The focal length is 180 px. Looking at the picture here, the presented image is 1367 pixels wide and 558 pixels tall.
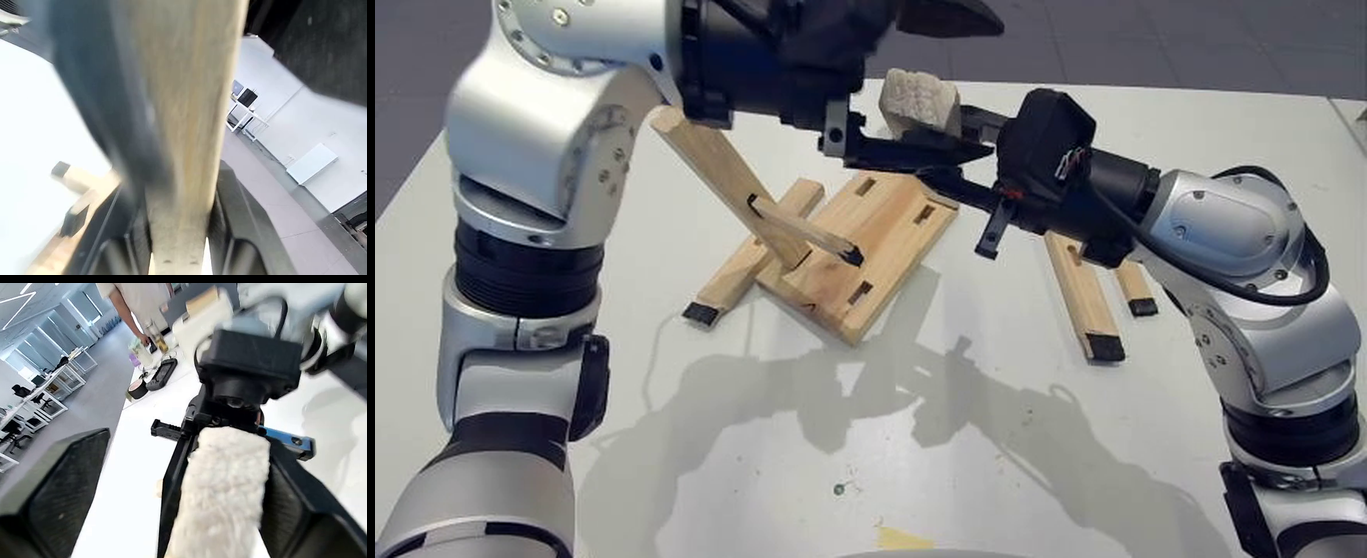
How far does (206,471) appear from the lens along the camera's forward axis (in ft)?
0.221

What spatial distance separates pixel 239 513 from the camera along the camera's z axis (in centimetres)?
6.2

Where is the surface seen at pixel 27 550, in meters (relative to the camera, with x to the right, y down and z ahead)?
(-0.043, 0.036, 0.047)

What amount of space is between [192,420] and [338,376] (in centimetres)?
44.8

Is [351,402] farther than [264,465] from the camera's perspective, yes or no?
Yes

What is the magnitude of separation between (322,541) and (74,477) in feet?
0.259

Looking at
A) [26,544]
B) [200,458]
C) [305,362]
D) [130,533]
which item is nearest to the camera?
[26,544]

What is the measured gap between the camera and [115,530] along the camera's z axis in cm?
45.6

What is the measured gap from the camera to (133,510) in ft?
1.545

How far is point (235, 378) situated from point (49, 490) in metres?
0.093

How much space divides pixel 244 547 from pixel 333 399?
0.445 meters

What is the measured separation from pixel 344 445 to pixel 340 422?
51mm

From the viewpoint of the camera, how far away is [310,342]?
0.931 ft

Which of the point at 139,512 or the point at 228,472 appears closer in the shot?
the point at 228,472

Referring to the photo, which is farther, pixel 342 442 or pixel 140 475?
pixel 140 475

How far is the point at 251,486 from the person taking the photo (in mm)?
63

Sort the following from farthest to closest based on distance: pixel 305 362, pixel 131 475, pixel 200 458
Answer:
1. pixel 131 475
2. pixel 305 362
3. pixel 200 458

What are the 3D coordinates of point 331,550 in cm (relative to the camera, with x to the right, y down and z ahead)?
(3.7, 3.3, 4.4)

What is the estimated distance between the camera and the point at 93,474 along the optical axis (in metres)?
0.077

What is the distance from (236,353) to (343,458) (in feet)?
1.082

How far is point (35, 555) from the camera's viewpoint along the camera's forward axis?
0.048 metres

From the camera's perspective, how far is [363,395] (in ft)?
1.165

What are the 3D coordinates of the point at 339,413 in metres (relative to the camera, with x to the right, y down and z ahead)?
(0.303, -0.013, 0.358)
